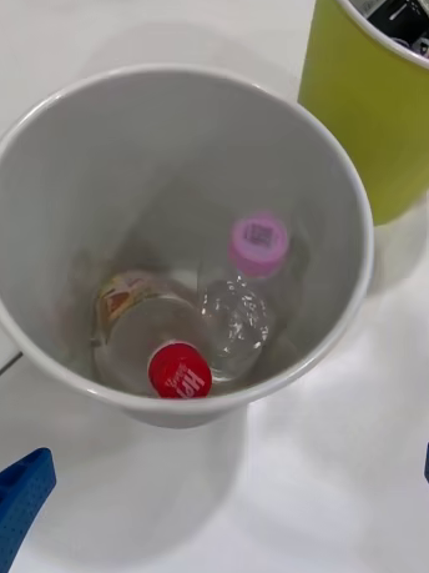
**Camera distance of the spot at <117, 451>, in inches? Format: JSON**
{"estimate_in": 16.8}

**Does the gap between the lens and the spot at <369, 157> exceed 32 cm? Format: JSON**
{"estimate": true}

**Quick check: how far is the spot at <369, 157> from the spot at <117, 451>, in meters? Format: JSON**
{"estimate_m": 0.337}

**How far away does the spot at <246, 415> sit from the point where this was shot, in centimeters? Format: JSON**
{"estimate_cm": 44.4}

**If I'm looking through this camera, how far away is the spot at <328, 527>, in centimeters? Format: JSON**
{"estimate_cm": 40.7}

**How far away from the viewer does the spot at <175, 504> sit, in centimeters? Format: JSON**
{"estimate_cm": 40.9}

